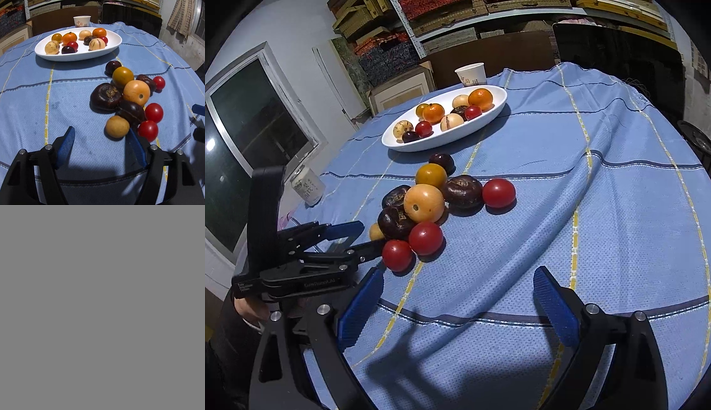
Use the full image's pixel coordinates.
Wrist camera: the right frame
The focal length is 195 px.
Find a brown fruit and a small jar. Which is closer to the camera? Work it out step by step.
Brown fruit: pixel (463, 192), depth ≈ 18.8 cm
Small jar: pixel (308, 185), depth ≈ 34.3 cm
Depths: 18.8 < 34.3
Closer to the camera: brown fruit
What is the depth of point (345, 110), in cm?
123.6
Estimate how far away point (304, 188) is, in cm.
33.9
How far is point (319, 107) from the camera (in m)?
1.017
